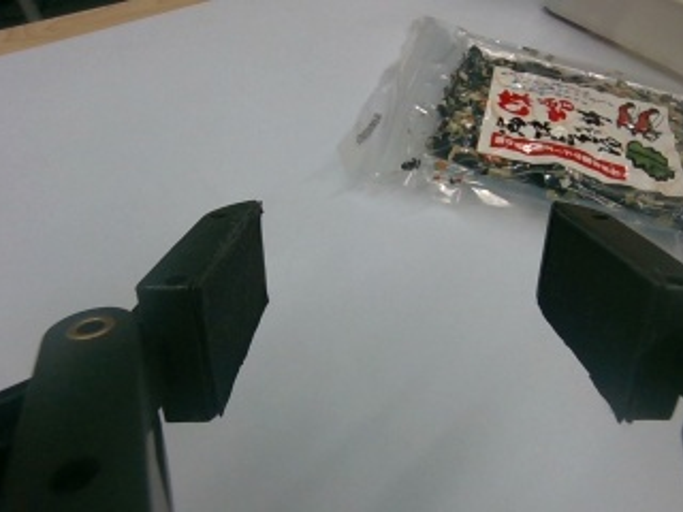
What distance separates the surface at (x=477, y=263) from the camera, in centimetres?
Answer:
Approx. 22.7 centimetres.
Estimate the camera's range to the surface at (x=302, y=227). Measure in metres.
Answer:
Approx. 0.238 metres.
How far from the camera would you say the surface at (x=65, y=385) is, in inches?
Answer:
Approx. 2.5 inches.
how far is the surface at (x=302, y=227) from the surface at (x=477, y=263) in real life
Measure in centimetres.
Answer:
Approx. 9.0 centimetres.
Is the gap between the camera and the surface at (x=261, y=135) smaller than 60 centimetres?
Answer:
Yes.
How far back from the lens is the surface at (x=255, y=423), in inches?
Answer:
Approx. 6.9 inches.
